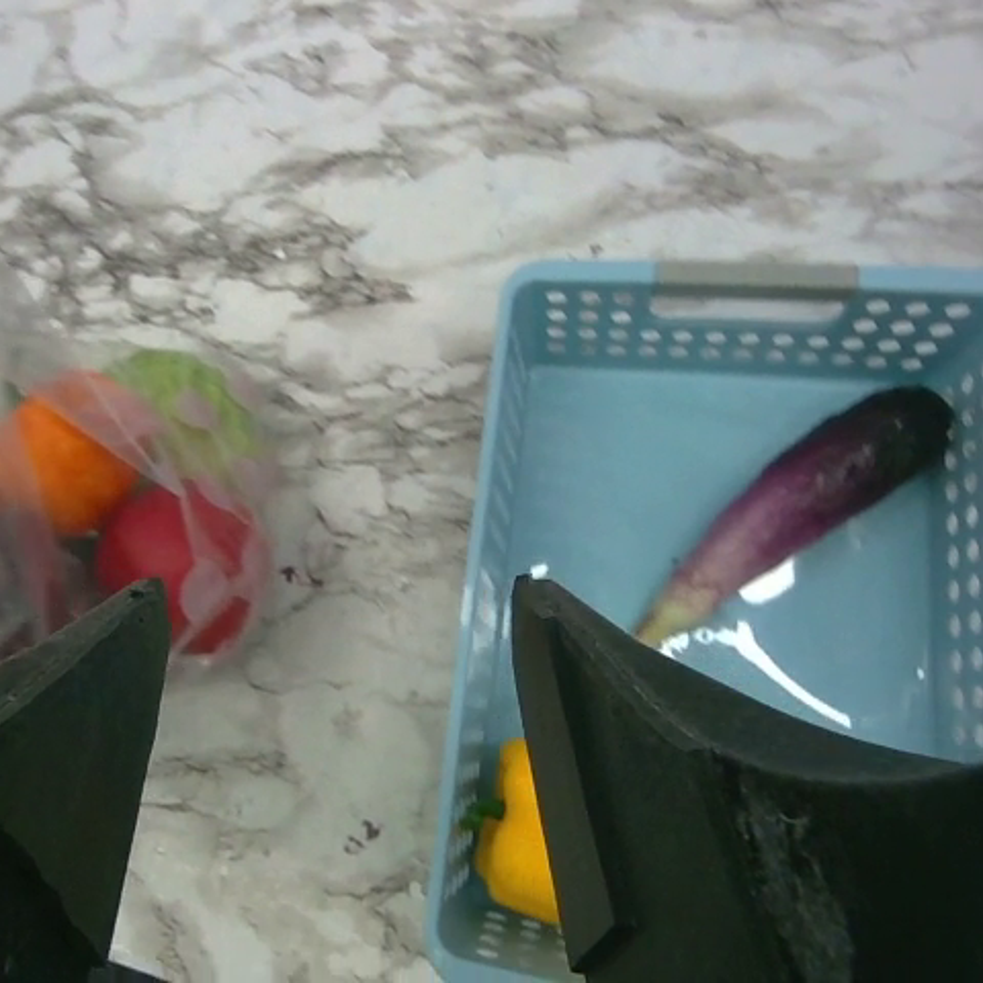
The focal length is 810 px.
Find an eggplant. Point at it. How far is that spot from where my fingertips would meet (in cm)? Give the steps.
Where the fingertips would meet: at (343, 602), depth ≈ 14.9 cm
Eggplant: at (893, 435), depth ≈ 34.2 cm
Ahead = object depth - fingertip depth = 34.2 - 14.9 = 19.3 cm
Right of the fingertips ≈ 23.0 cm
Down from the fingertips ≈ -4.6 cm
Straight-line distance = √(ahead² + right² + down²) = √(19.3² + 23.0² + (-4.6)²) = 30.4 cm
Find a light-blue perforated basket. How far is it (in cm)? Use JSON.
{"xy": [652, 383], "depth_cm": 41.0}
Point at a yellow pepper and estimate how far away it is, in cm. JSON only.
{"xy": [513, 861], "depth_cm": 30.2}
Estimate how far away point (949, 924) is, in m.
0.045
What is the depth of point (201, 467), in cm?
34.3
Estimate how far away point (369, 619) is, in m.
0.417
